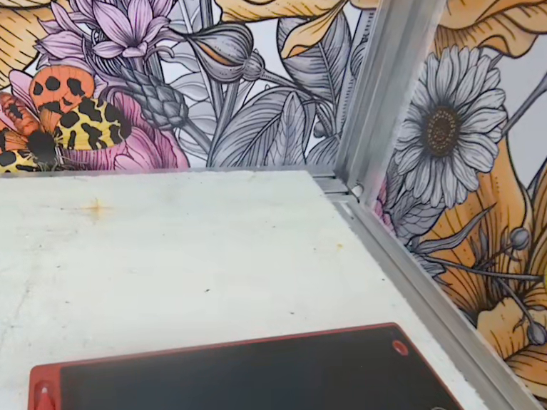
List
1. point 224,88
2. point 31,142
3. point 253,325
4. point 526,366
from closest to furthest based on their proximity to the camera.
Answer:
point 253,325 < point 526,366 < point 31,142 < point 224,88

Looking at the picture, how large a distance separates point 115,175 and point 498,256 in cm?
30.9

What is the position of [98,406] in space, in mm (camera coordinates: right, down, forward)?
(-88, 94, 219)

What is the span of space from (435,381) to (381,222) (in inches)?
8.91

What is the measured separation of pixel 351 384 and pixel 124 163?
30.5cm

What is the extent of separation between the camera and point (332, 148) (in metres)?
0.539

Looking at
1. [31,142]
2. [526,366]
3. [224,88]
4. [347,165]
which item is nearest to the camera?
[526,366]

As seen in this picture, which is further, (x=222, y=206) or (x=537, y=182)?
(x=222, y=206)

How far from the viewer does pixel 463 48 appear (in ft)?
1.391

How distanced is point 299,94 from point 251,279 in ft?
0.757

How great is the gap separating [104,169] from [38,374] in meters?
0.269

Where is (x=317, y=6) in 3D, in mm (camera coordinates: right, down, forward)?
(32, -160, 473)

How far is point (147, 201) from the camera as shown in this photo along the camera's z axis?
0.385 meters

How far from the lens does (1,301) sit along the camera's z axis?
25.8 centimetres

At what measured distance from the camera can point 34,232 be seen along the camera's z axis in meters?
0.321

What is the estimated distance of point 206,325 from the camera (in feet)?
0.936

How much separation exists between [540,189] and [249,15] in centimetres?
26.3

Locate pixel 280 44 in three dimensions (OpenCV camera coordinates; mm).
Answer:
(1, -133, 476)

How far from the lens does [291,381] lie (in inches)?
10.48

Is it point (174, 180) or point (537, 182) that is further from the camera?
point (174, 180)

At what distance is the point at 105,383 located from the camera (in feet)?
0.753

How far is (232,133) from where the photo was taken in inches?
19.66
